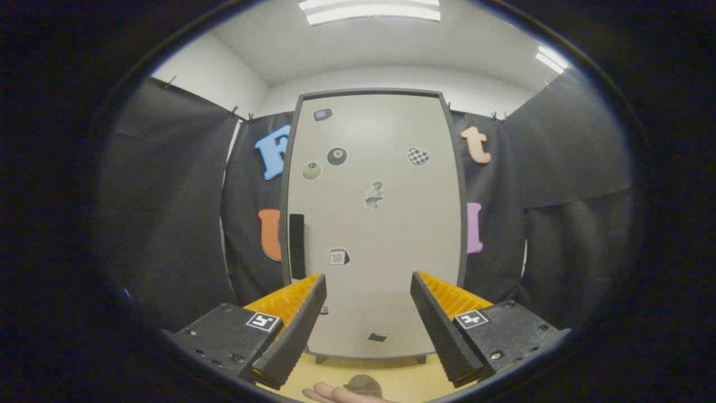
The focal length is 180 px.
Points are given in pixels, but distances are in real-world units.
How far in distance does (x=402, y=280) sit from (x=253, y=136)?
1268 mm

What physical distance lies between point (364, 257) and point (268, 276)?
0.745 m

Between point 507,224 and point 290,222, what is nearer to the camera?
point 290,222

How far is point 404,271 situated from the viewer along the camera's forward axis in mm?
365

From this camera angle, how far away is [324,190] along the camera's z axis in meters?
0.409

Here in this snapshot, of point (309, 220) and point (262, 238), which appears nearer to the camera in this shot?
point (309, 220)

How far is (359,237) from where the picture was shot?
1.266ft

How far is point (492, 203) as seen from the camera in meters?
0.865

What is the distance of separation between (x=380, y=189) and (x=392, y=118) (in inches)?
8.92

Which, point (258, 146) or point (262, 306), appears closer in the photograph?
point (262, 306)

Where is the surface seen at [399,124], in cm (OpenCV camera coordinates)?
(9.5, -23.5, 42.0)

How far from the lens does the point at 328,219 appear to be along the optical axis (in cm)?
39.8

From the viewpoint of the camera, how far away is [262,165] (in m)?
0.939

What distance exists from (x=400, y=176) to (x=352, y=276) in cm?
28.1

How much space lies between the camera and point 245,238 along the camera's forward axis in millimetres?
840

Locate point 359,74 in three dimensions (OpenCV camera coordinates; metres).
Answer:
(-0.038, -1.434, 1.294)

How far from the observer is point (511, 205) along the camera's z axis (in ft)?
2.728

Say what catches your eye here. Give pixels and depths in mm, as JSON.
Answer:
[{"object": "checkered sticker", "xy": [418, 156], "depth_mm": 403}]
